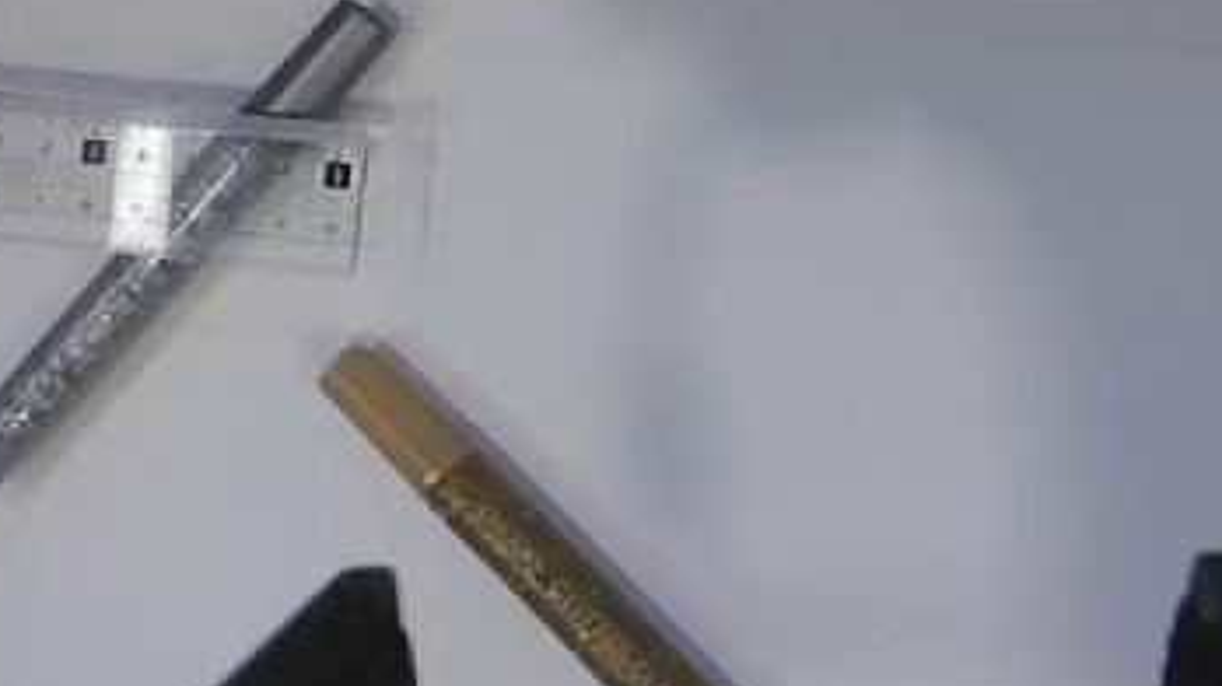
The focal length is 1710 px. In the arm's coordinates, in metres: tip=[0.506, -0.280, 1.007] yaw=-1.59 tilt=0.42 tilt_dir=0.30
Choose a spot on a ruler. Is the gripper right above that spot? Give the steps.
Ruler: pixel (22, 155)
Where the gripper would land: (911, 343)
Offset right in the picture: about -0.177 m
Offset up in the picture: about 0.038 m
Picture right, in the arm's axes = (cos(yaw), sin(yaw)) = (cos(-1.59), sin(-1.59)) = (-0.019, -1.000)
Picture up, in the arm's axes = (-sin(yaw), cos(yaw)) = (1.000, -0.019)
Move = offset right * picture right + offset up * picture up = -0.177 * (-0.019, -1.000) + 0.038 * (1.000, -0.019) = (0.041, 0.176) m
Goal = tip + move = (0.506, -0.280) + (0.041, 0.176) = (0.547, -0.104) m
Length of the move = sqrt(0.041^2 + 0.176^2) = 0.181 m
Lined up (within 0.02 m)? 0.181 >= 0.02, so no
